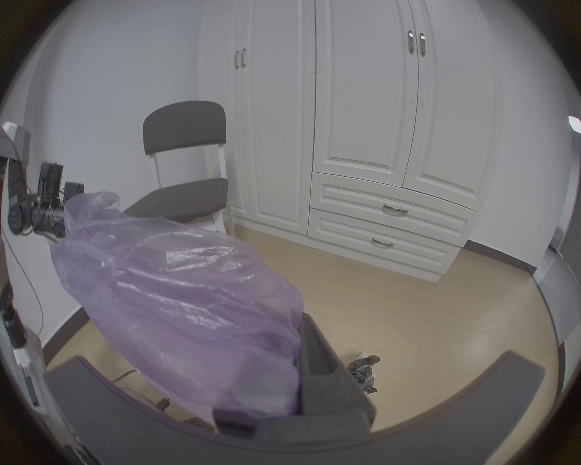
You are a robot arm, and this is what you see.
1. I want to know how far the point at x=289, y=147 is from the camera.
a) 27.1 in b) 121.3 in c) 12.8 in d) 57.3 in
a
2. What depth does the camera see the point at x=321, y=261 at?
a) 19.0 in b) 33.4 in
b
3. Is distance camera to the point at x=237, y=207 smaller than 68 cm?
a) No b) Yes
a
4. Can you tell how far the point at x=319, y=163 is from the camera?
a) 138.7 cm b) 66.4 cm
b
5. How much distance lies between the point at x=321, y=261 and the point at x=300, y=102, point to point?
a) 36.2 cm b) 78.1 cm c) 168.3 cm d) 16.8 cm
b
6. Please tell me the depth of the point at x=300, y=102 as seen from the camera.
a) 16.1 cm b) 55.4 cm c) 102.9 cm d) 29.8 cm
b
